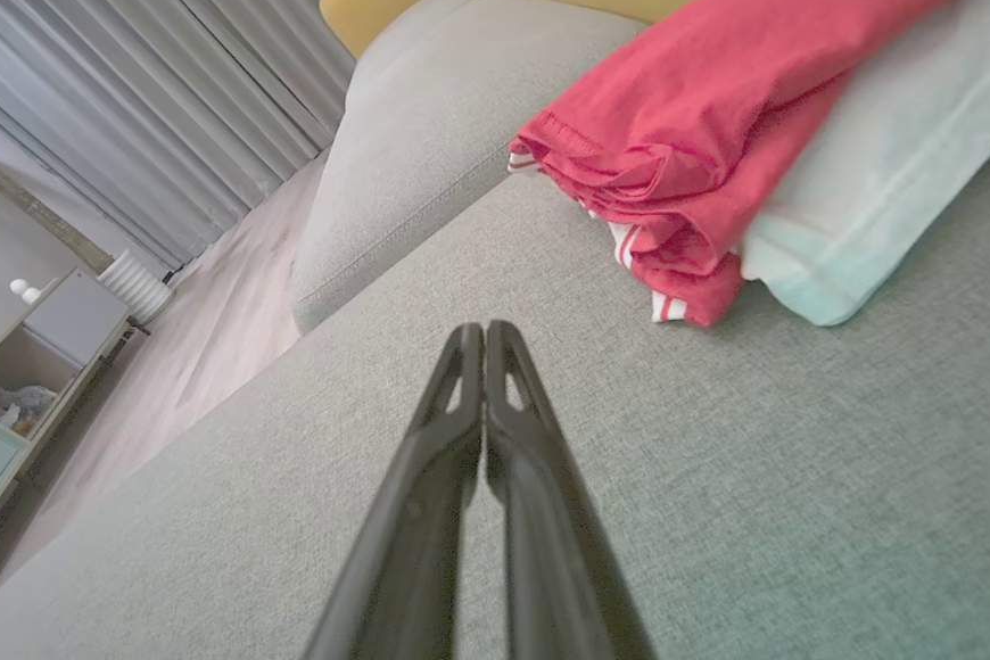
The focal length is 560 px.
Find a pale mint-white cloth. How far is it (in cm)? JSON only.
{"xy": [887, 171], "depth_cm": 17.5}
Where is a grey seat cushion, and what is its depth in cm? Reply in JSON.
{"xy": [250, 486], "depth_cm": 31.0}
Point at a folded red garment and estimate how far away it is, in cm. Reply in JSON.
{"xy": [773, 57], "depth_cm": 18.8}
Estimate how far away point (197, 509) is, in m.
0.33
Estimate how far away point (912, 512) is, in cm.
12.9
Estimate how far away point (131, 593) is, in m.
0.31
